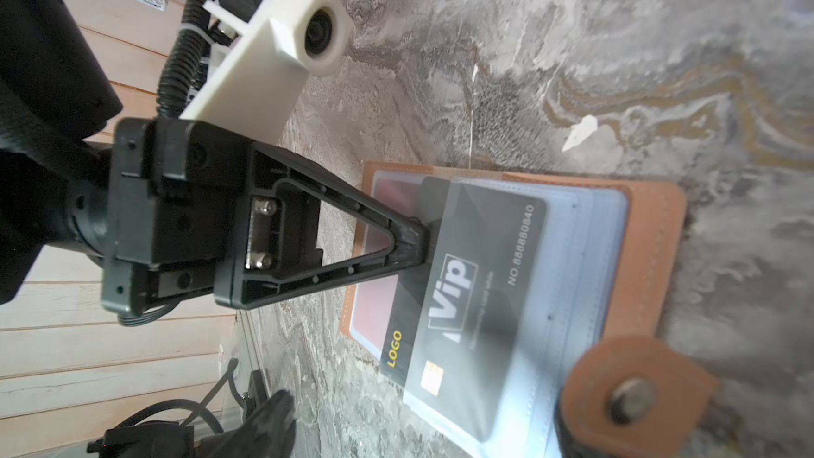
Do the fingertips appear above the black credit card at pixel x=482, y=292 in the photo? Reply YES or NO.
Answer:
NO.
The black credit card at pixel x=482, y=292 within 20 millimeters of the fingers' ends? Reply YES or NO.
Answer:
NO.
